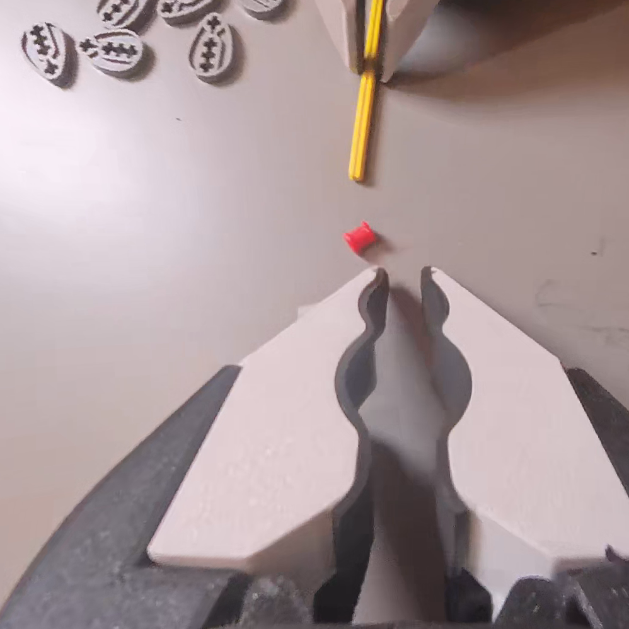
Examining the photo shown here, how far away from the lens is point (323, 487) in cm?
7.3

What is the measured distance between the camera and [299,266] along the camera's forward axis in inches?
6.46

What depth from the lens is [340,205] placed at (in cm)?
16.4

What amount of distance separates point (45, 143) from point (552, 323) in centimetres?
17.8

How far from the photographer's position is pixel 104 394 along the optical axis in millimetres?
171

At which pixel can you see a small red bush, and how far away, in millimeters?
[360, 239], 156 millimeters

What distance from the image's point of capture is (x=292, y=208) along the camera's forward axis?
0.168 m

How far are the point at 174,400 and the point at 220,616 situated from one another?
0.355 ft

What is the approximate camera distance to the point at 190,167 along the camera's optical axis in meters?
0.179

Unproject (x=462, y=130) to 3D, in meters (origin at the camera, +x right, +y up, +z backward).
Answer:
(0.049, 0.060, -0.159)

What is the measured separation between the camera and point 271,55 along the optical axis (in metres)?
0.179

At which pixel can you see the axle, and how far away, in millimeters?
[366,121], 162 millimeters

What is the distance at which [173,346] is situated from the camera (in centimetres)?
16.9

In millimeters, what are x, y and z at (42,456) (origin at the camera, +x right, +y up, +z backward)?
(-79, -43, -172)
